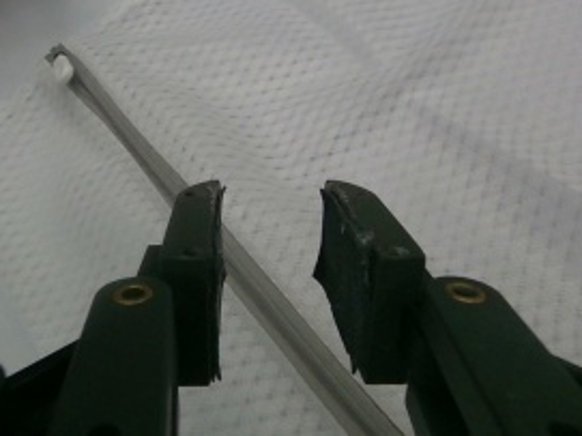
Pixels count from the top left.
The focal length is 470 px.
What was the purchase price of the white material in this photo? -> The photo cannot show that.
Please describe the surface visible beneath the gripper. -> It is a white, textured fabric with a pattern of small dots or holes.
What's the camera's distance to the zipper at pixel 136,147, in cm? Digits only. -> 20.5
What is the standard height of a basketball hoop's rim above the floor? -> The rim of a standard basketball hoop is 10 feet, or about 3.05 metres, above the floor.
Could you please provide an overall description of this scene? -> Two dark gripper fingers extend into the view from the bottom, with a gap between them. Beyond them, a long grey strip runs diagonally across pale, patterned material. A small white piece is visible at the far end of the strip.
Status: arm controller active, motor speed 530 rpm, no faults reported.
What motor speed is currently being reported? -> The reported motor speed is 530 rpm.
